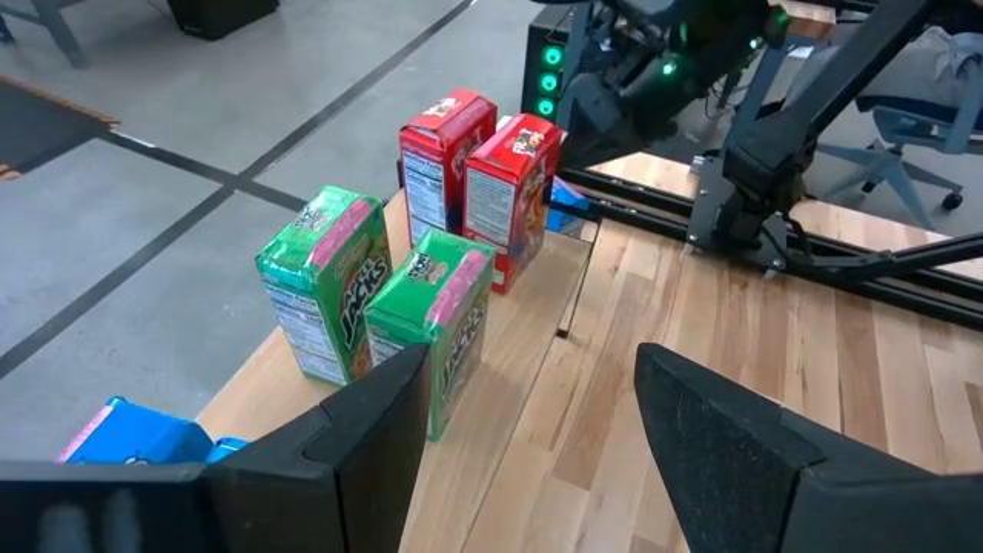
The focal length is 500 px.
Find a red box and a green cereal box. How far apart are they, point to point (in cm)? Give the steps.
Red box: at (452, 128), depth ≈ 35.5 cm
Green cereal box: at (323, 263), depth ≈ 26.7 cm
Difference across the image ≈ 11.7 cm
Depth difference = 35.5 - 26.7 = 8.8 cm
Distance = sqrt(difference across the image^2 + depth difference^2) = sqrt(11.7^2 + 8.8^2) = 14.6 cm
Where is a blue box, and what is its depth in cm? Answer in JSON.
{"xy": [131, 435], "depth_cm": 19.3}
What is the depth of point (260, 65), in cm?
273.1
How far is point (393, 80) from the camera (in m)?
2.702
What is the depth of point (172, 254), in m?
1.766
